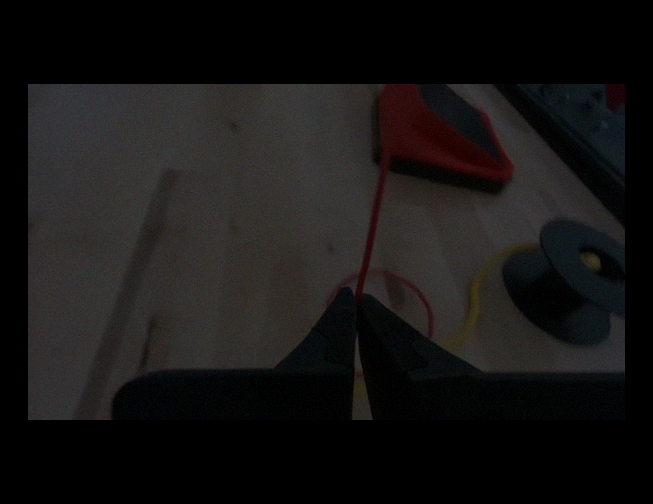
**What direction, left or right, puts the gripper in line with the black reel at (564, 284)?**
right

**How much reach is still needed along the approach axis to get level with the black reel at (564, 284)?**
approximately 1.6 inches

